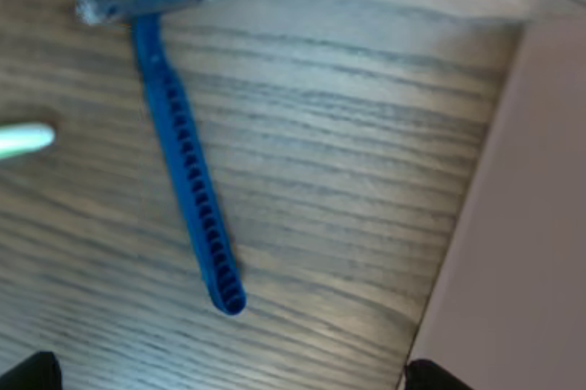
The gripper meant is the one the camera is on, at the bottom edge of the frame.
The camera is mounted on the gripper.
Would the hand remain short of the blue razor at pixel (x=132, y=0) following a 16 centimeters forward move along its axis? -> no
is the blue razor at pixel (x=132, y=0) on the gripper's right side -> no
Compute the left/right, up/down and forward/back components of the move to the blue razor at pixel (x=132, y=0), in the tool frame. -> 3.1 centimeters left / 6.1 centimeters up / 9.0 centimeters forward
